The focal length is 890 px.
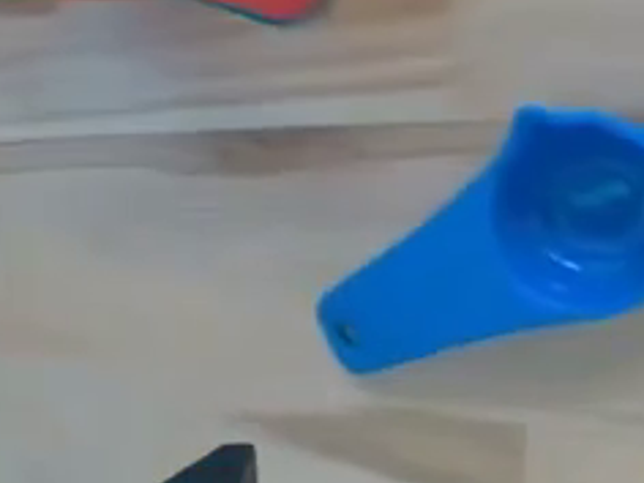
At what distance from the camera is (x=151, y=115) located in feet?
1.059

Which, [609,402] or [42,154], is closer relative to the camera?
[609,402]

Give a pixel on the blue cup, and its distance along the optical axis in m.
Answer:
(533,244), 0.245 m

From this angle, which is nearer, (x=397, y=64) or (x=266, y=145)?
(x=397, y=64)

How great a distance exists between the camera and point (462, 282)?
0.253m

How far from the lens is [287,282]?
0.306m

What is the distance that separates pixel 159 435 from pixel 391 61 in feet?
0.575

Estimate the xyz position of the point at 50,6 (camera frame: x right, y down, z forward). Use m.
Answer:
(-0.097, -0.084, 0.336)

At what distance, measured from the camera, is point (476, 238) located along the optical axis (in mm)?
247

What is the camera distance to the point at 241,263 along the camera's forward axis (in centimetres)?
31.5

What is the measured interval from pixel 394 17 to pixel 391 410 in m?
0.126

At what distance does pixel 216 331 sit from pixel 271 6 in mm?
138

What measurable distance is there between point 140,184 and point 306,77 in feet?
0.266

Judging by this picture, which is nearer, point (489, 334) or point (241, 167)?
point (489, 334)

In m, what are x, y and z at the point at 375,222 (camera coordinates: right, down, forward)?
(0.018, -0.006, 0.285)

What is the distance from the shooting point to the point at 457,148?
0.875ft

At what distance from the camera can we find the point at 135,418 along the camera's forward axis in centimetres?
35.6

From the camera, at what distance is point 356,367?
0.290m
